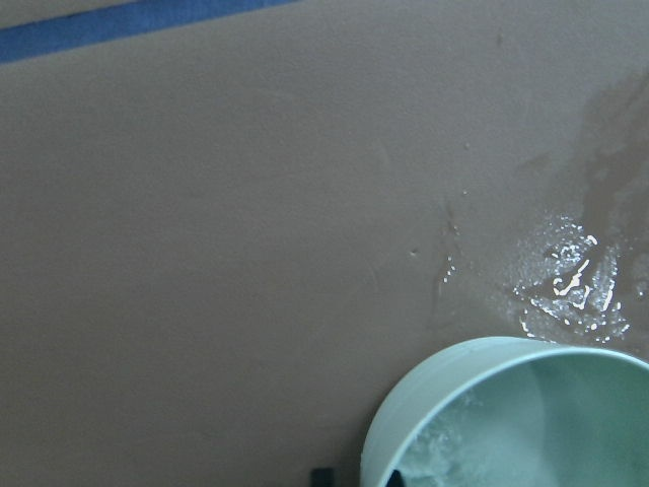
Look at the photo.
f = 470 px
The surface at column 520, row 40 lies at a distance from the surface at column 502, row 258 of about 0.077 meters.
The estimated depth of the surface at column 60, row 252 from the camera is 0.149 meters.
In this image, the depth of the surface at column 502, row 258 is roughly 0.174 meters.
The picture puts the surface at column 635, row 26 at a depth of 0.170 meters.
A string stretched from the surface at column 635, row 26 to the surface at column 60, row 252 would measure 0.214 meters.
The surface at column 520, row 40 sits 0.164 meters from the camera.
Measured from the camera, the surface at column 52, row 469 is 0.158 meters away.
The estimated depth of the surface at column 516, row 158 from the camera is 0.170 meters.
